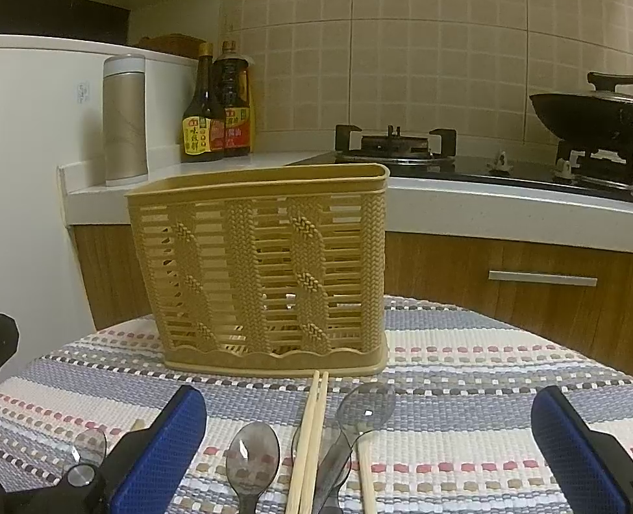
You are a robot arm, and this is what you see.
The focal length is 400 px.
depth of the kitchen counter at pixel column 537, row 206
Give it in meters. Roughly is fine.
0.39 meters
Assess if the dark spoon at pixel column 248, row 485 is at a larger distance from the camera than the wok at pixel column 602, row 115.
no
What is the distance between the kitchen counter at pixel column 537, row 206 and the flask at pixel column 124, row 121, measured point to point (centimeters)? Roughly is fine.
58 centimeters
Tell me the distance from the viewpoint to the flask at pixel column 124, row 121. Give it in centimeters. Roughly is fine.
54 centimeters
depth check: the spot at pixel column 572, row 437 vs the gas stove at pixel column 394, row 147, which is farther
the gas stove at pixel column 394, row 147
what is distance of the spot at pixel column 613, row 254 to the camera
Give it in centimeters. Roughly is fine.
39 centimeters
